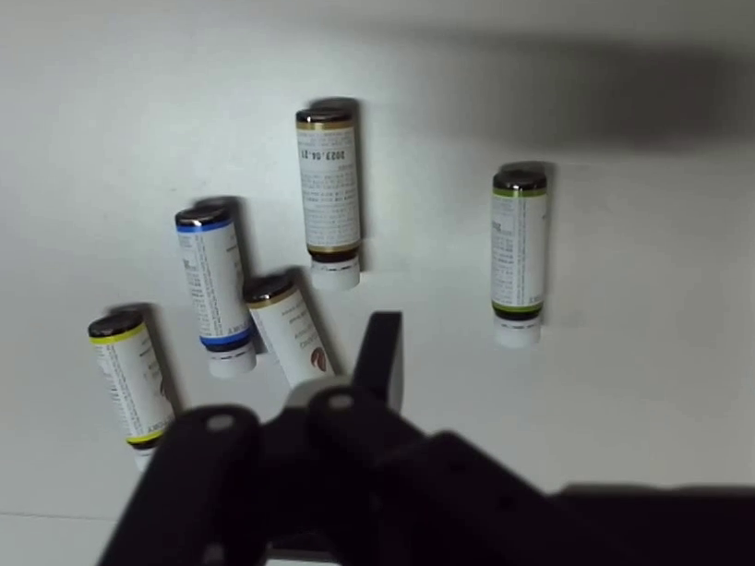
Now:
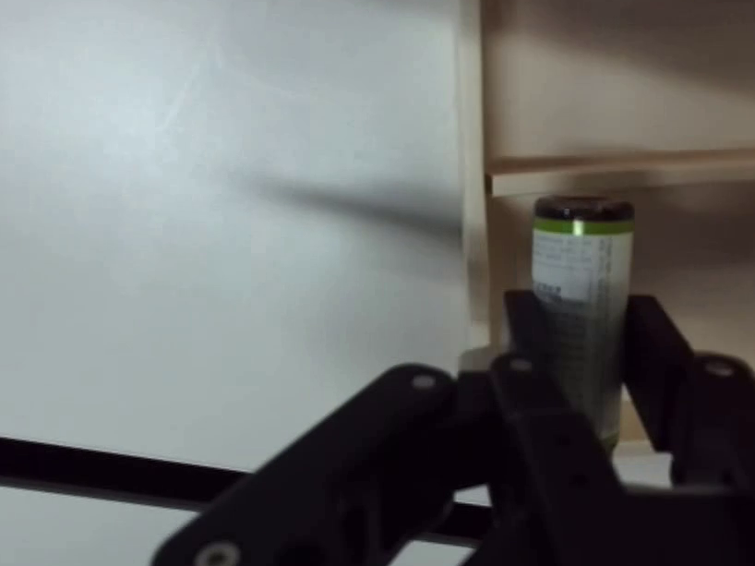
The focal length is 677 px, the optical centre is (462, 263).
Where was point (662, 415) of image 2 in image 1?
on the gripper
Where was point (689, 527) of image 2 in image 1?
on the gripper
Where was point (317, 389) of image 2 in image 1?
hidden
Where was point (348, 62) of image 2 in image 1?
[715, 306]
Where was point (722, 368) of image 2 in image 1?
on the gripper
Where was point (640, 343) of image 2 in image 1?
on the gripper
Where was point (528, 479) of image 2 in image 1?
on the gripper
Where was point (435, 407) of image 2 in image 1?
on the gripper
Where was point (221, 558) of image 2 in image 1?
on the gripper
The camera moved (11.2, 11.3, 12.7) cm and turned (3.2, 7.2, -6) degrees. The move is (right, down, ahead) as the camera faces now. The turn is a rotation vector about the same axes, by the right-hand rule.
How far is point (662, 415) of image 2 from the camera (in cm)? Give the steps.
Same point in image 1: it moves with the camera, so can't triangulate
Estimated depth ~ 14.0 cm
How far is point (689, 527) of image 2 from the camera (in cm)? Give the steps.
Same point in image 1: it moves with the camera, so can't triangulate
Estimated depth ~ 9.0 cm
